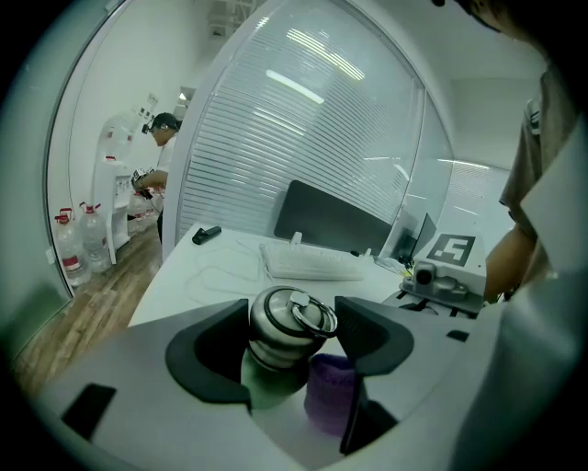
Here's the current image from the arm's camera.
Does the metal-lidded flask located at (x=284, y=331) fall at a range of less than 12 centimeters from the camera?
Yes
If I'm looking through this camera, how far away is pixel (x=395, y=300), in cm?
13.8 centimeters
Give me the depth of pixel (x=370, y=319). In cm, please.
7.2 centimeters
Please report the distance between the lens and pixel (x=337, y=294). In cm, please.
34.5 centimeters
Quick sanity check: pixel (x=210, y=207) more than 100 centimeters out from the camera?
No
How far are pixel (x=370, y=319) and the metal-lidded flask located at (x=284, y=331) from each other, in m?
0.059 meters
